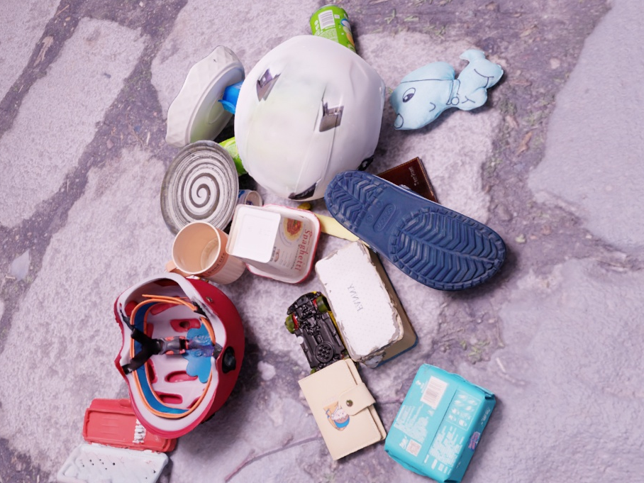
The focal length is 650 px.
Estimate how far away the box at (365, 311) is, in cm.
91.5
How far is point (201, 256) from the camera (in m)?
0.99
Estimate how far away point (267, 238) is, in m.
0.93
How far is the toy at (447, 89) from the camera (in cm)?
98.0
